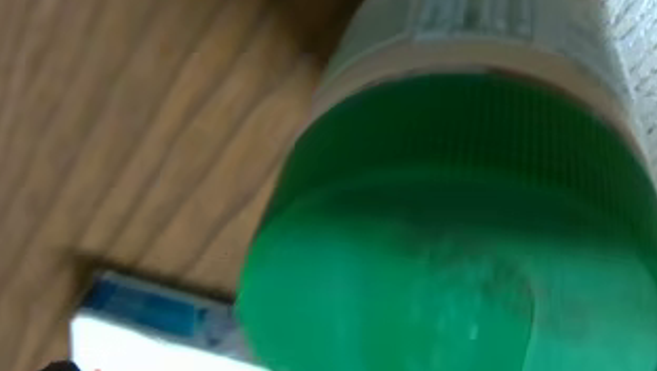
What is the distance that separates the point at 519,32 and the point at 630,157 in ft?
0.096

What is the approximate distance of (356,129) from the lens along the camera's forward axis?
0.330 feet

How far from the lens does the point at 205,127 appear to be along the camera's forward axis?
199 mm

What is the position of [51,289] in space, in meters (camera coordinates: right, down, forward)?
(-0.098, 0.037, 0.261)

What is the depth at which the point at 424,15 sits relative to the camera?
12.1cm

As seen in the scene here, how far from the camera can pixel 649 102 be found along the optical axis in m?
0.160

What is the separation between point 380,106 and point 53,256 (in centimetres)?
18.2

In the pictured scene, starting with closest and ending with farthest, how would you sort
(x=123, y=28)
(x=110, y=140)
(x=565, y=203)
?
1. (x=565, y=203)
2. (x=123, y=28)
3. (x=110, y=140)

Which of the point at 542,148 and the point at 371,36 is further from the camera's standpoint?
the point at 371,36

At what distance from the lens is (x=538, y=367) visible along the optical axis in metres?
0.103

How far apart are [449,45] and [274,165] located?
0.328 ft

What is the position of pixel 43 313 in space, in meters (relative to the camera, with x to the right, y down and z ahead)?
(-0.104, 0.047, 0.271)

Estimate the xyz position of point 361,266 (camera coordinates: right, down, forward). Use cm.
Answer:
(0.5, 1.2, 9.9)

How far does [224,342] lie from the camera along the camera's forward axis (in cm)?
22.8

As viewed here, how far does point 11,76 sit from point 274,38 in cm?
8.1

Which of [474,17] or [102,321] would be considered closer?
[474,17]

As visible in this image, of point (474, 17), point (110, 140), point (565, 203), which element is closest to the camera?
point (565, 203)

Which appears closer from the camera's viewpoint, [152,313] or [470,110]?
[470,110]

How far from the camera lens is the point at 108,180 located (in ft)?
0.725

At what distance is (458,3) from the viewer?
0.398 feet

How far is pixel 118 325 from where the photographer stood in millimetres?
227

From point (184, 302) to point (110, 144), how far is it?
0.196 feet

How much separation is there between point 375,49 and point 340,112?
0.059ft
